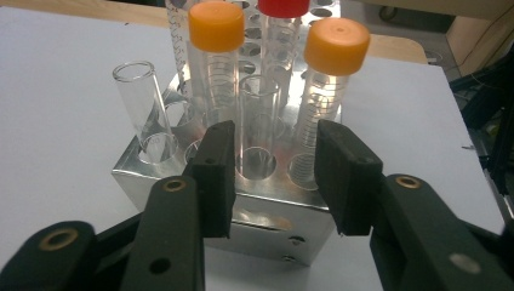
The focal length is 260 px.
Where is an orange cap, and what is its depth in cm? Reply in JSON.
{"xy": [337, 38], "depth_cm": 8.6}
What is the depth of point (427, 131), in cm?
24.0
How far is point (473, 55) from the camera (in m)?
1.37
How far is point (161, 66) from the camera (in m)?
0.29
